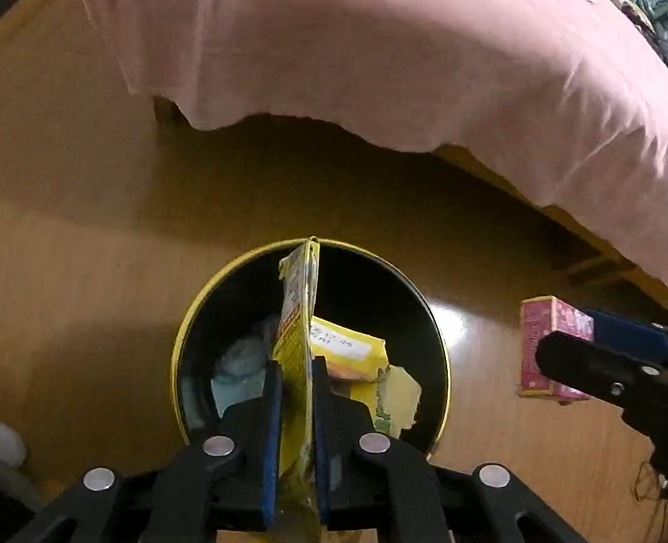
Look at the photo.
1. Give the 3D distance separating the pink sheet at column 385, row 14 and the yellow snack bag at column 301, row 321.
A. 259 mm
B. 1035 mm
C. 518 mm
D. 130 mm
A
2. nearer the camera? the wooden floor at column 41, row 221 or the pink box at column 534, row 324
A. the pink box
B. the wooden floor
A
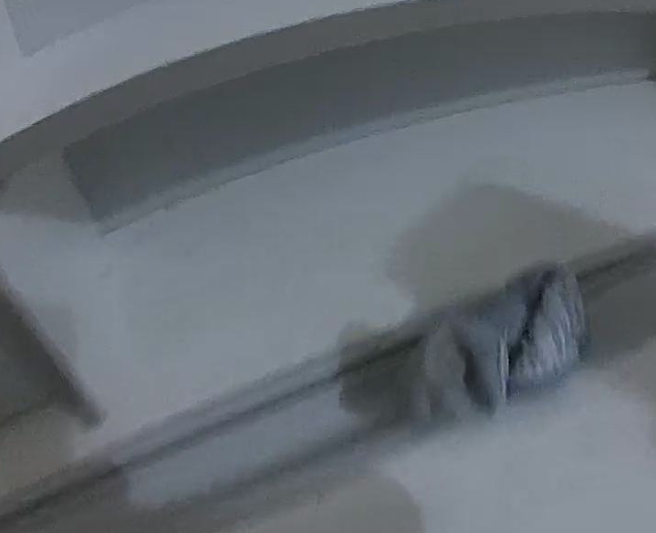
3. Give the 3D distance separating the crumpled grey wad at column 510, row 342 and the spot at pixel column 122, row 86.
A. 65 mm
B. 138 mm
C. 291 mm
D. 613 mm
B
4. nearer the camera? the crumpled grey wad at column 510, row 342 or the spot at pixel column 28, row 220
A. the crumpled grey wad at column 510, row 342
B. the spot at pixel column 28, row 220
A
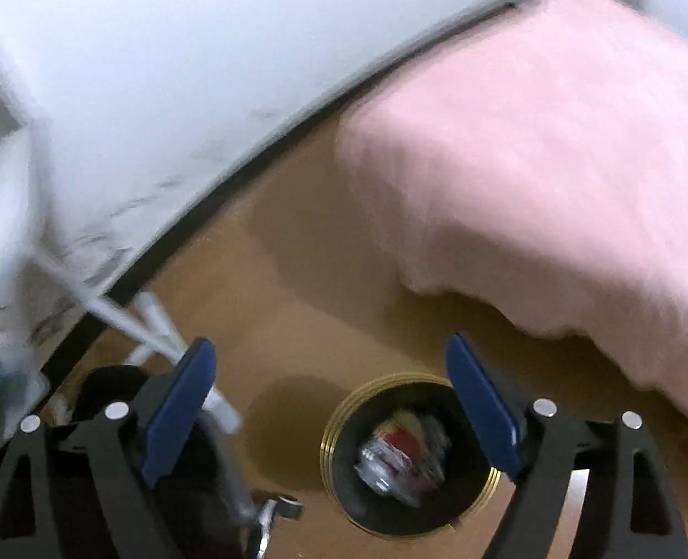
5. Give the 3D distance separating the white wall at column 220, row 30 and the spot at pixel column 326, row 206.
A. 159 mm
B. 245 mm
C. 379 mm
D. 584 mm
D
6. nearer the camera? the spot at pixel column 403, row 40 or the spot at pixel column 65, row 201
A. the spot at pixel column 403, row 40
B. the spot at pixel column 65, row 201
B
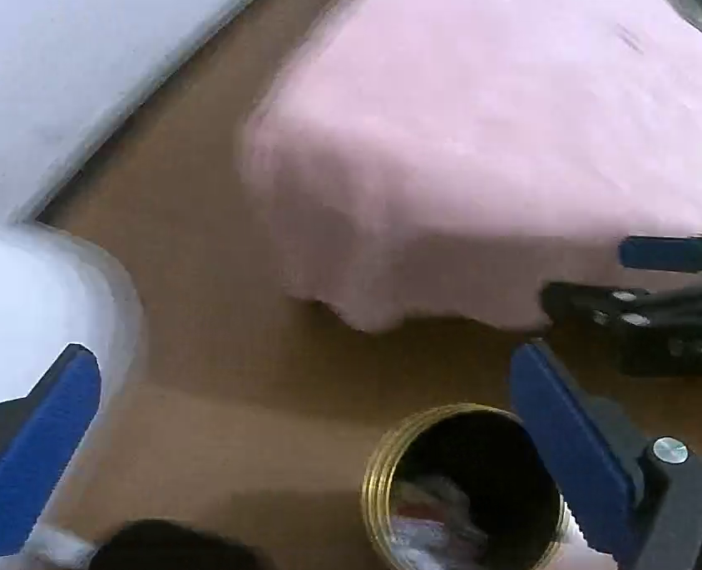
7. Give the 3D distance separating the spot at pixel column 623, row 385 and the pink cover at column 506, row 129.
A. 306 mm
B. 577 mm
B
